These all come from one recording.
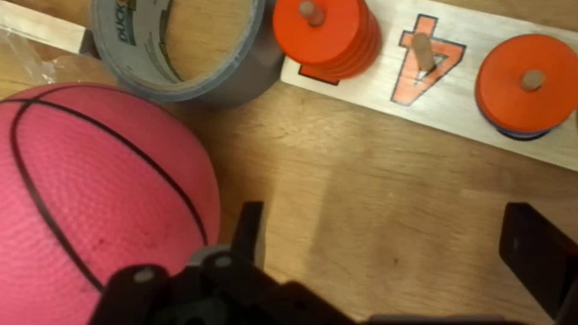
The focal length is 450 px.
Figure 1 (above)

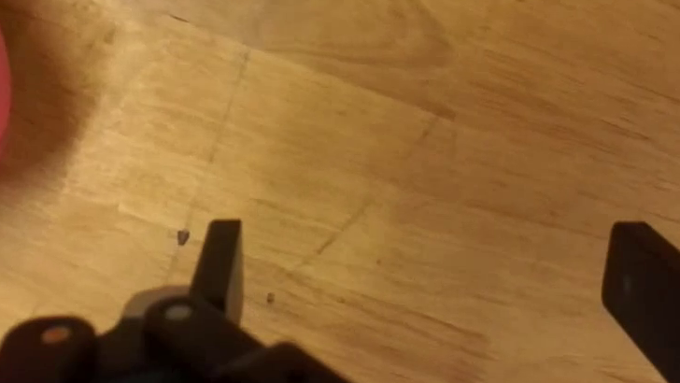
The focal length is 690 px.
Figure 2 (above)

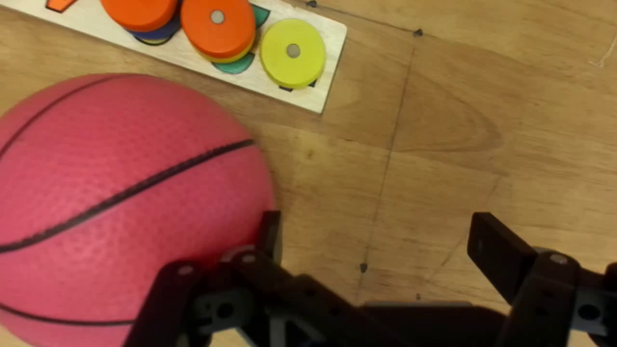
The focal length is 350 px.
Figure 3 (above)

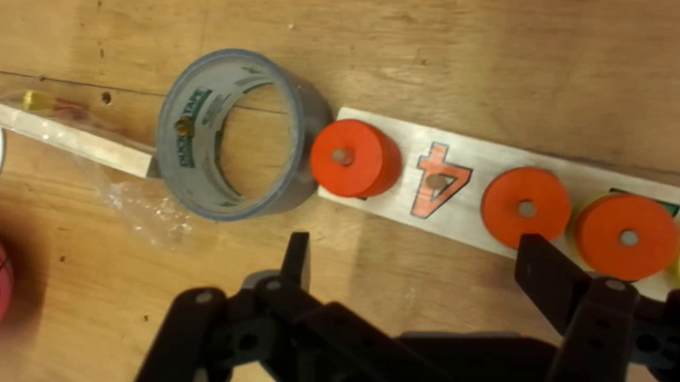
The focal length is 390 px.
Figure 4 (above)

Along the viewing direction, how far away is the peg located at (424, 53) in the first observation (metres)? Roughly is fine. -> 0.19 metres.
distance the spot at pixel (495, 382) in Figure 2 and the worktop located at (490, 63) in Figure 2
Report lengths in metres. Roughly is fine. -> 0.13 metres.
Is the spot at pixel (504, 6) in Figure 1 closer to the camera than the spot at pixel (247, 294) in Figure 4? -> No.
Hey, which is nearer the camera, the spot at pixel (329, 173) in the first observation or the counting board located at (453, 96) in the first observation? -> The counting board located at (453, 96) in the first observation.
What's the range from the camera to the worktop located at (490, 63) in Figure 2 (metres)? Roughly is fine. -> 0.26 metres.
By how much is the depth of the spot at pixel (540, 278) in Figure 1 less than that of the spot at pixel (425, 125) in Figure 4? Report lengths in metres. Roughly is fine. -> 0.08 metres.
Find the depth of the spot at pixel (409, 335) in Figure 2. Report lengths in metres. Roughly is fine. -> 0.28 metres.
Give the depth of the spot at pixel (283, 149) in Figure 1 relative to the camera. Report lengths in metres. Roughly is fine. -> 0.24 metres.
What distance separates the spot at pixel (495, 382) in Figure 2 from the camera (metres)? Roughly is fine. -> 0.29 metres.
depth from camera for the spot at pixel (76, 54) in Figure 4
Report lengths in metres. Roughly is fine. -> 0.30 metres.
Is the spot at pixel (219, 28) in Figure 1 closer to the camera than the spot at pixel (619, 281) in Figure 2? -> No.
